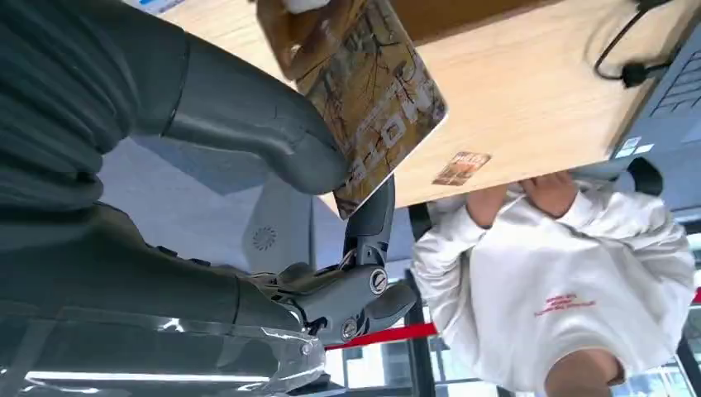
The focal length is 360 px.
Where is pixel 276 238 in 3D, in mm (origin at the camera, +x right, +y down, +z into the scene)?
(-271, 135, 1297)

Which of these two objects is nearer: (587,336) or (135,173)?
(587,336)

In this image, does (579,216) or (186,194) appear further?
(186,194)

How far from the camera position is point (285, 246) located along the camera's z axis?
4.260ft

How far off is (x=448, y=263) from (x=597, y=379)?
38.1 cm

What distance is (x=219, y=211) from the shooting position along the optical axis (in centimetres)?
218.4

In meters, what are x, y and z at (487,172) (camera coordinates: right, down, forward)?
(0.203, -0.043, 0.534)

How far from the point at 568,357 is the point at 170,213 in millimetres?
2107

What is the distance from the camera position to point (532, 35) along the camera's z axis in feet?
1.025

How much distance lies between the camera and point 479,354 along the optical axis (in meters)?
0.882

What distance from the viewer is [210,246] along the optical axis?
2702 millimetres

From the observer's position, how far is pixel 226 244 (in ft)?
8.814

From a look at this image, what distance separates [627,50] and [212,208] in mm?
2126

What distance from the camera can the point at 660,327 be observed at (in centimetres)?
76.6

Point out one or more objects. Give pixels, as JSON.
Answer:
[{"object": "card", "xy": [372, 99]}]

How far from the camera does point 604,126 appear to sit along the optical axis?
0.452 metres

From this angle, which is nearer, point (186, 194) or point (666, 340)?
point (666, 340)

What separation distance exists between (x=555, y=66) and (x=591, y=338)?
2.289 feet
